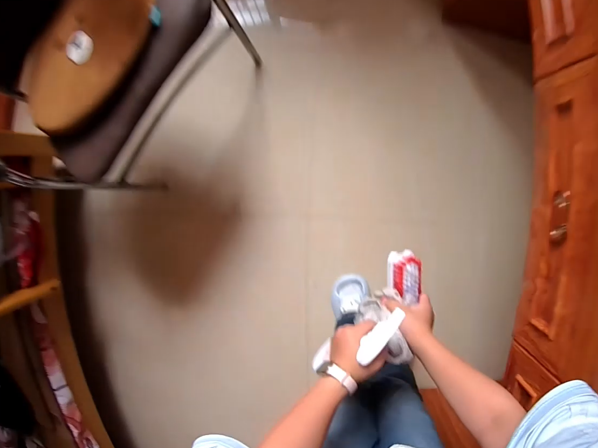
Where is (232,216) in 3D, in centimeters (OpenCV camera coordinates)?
(-21.9, -2.7, 107.4)

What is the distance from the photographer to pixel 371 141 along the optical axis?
972 mm

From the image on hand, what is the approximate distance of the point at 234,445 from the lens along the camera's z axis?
268 millimetres

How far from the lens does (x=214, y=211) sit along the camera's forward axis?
1.085 meters

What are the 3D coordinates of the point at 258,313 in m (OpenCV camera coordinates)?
(-0.148, 0.303, 1.115)

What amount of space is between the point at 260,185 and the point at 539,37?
0.877 metres

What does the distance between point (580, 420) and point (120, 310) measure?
57.98 inches

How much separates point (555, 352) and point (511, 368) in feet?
0.424

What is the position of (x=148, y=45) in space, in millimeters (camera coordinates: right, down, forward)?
(-325, -350, 546)

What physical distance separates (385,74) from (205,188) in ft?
2.254

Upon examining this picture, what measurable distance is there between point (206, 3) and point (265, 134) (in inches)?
20.61

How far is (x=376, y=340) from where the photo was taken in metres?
0.425

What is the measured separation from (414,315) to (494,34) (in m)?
0.915

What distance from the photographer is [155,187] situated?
3.487 feet

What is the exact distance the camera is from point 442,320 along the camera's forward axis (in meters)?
0.947

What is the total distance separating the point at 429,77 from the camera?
90.2 centimetres

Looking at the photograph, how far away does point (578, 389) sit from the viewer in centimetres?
20.5

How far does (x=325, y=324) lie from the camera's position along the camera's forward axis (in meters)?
1.060
